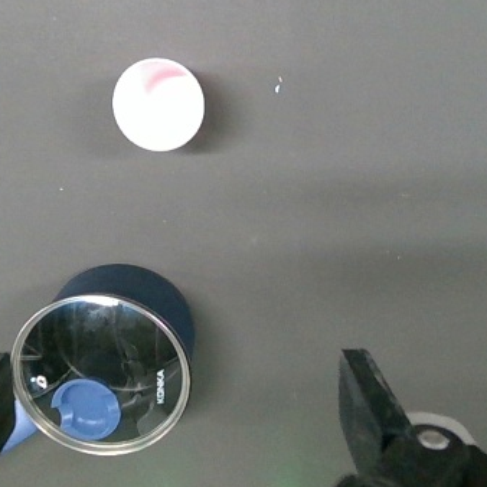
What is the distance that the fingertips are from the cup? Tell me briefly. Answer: Measured at the fingertips, my distance to the cup is 13.4in.
